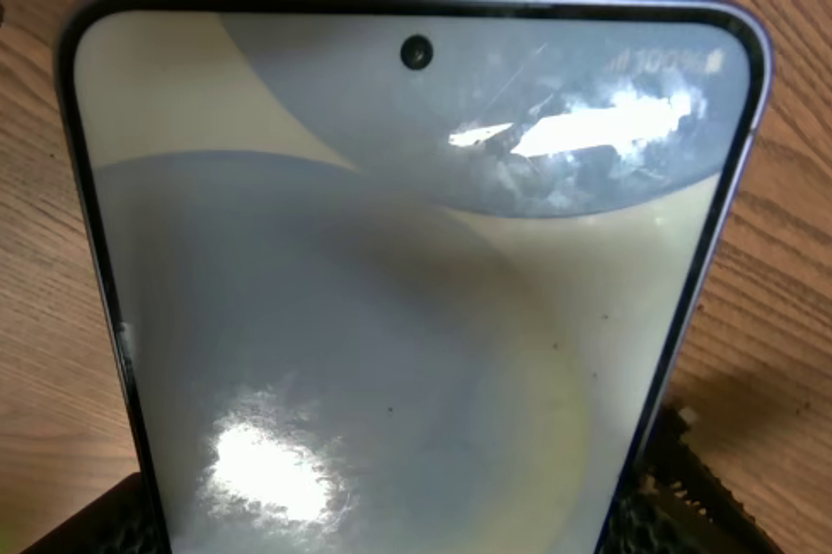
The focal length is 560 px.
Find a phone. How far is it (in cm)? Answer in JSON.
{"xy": [394, 324], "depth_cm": 7.3}
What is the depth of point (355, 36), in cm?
5.5
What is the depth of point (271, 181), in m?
0.063
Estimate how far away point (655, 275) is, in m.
0.068
